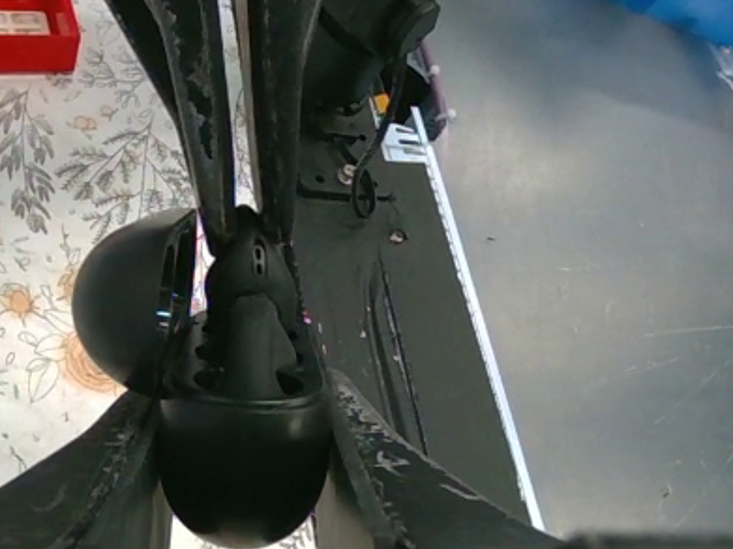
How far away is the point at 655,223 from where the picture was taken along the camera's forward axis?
0.681 m

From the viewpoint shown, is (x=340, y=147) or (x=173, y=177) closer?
(x=173, y=177)

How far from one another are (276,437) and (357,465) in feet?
0.058

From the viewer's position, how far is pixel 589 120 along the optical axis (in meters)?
0.716

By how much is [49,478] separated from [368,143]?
50.5 cm

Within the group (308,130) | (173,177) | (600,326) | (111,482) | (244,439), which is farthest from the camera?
(600,326)

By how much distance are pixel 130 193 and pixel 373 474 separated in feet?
1.374

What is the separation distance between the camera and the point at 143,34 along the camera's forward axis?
0.502 feet

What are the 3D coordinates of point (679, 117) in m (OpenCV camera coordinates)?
(0.280, -0.143, 0.779)

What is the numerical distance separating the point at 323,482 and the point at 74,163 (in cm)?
41.4

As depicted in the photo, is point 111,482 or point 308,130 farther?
point 308,130

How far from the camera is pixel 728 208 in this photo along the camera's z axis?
73.5 cm

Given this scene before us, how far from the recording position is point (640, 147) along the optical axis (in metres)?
0.728

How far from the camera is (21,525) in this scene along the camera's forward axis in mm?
72

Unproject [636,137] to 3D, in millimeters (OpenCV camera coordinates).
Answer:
(228, -118, 733)

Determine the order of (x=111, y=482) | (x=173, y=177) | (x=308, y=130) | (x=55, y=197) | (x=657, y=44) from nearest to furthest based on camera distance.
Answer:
(x=111, y=482) < (x=55, y=197) < (x=173, y=177) < (x=308, y=130) < (x=657, y=44)

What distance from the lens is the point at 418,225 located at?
22.20 inches

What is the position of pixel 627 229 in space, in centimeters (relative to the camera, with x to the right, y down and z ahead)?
(19.9, -3.5, 66.2)

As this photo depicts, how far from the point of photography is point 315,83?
55.3 centimetres

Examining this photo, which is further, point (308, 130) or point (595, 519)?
point (308, 130)

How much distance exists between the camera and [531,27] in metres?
0.752

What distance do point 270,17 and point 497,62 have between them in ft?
2.000

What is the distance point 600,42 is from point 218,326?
2.424 ft
